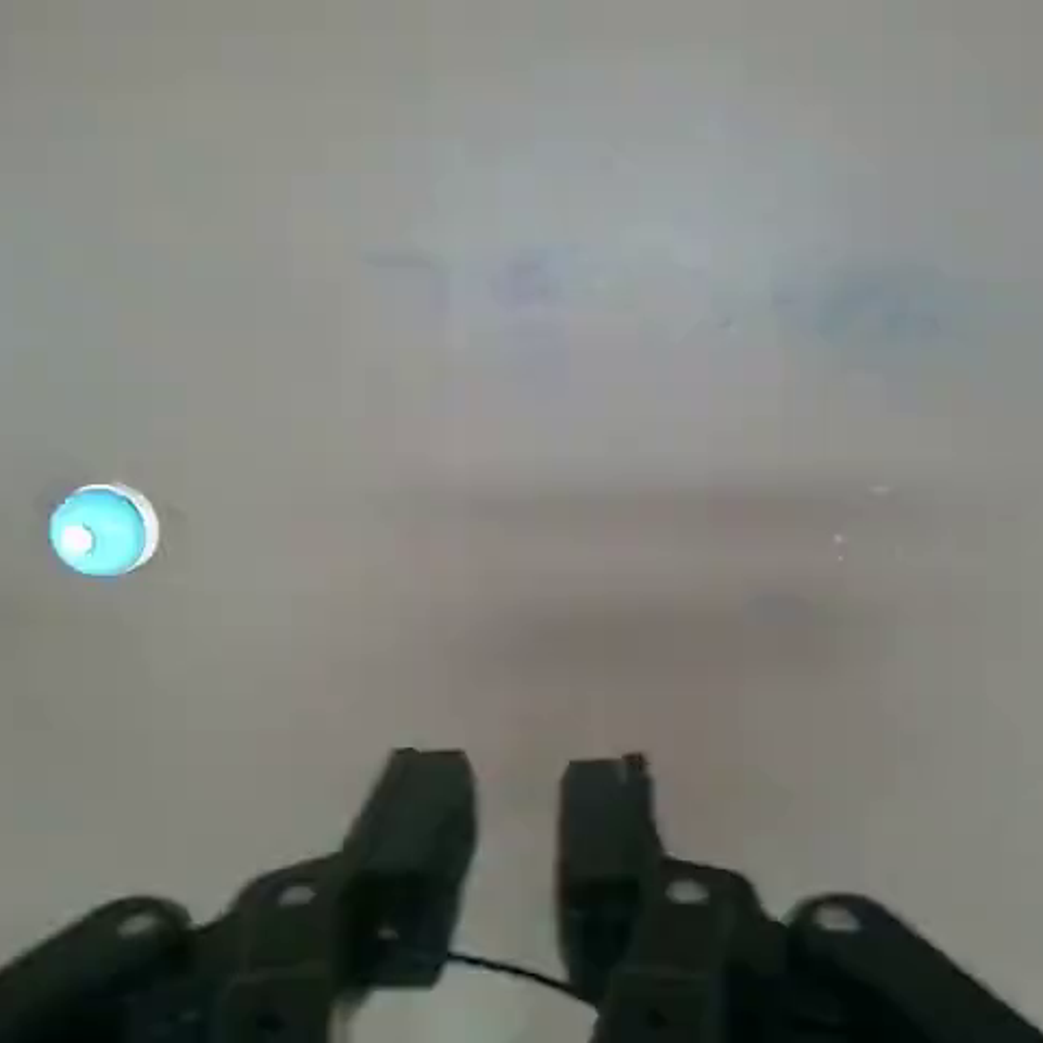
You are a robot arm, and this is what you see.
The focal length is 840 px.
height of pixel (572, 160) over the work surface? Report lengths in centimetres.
approximately 0.0 centimetres

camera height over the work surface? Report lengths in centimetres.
approximately 54.5 centimetres

